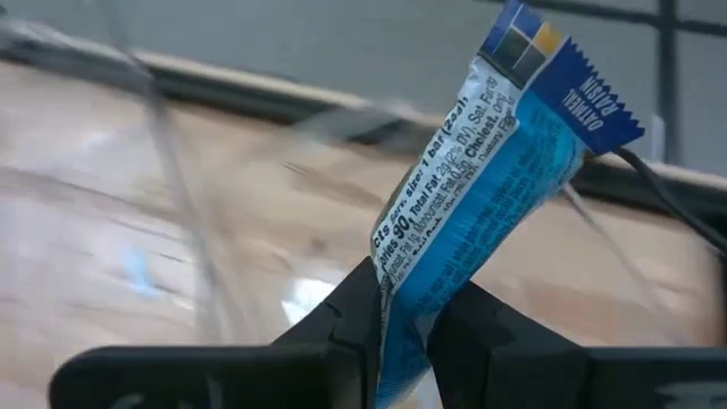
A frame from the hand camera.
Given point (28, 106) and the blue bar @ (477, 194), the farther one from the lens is point (28, 106).
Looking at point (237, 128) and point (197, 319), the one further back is point (237, 128).
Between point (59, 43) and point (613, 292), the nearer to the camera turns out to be point (613, 292).
